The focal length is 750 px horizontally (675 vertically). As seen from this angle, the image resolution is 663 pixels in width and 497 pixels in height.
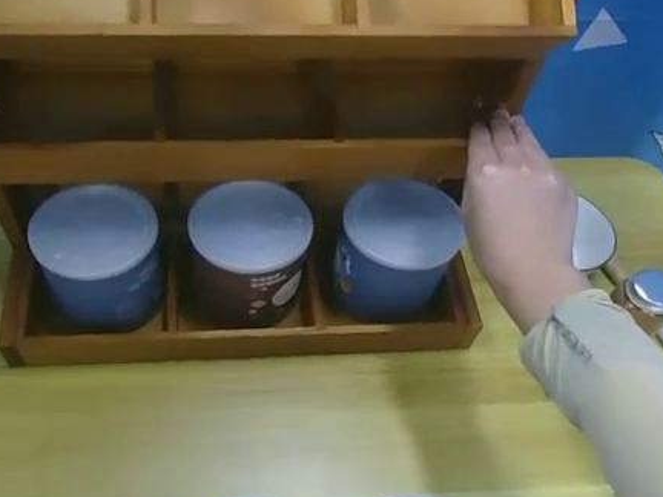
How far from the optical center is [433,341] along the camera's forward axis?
69.7 cm

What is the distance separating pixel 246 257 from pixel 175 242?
0.120 meters

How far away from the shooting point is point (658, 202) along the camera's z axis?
0.885 metres

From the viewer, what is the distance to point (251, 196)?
0.646m

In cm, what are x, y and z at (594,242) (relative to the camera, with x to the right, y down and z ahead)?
(25.3, -0.8, 74.8)

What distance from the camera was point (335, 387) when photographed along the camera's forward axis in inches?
26.41

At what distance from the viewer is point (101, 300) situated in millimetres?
625

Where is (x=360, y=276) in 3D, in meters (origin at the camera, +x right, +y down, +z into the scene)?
(0.025, 0.027, 0.676)

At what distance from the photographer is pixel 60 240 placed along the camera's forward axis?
0.593 metres

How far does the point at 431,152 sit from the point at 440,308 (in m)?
0.191

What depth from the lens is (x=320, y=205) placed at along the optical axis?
761 mm

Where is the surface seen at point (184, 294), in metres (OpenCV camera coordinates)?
(-0.137, 0.047, 0.687)

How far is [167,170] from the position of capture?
52.9 centimetres

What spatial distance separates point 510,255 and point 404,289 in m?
0.208

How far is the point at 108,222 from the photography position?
605 mm

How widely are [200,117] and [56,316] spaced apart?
0.235 m
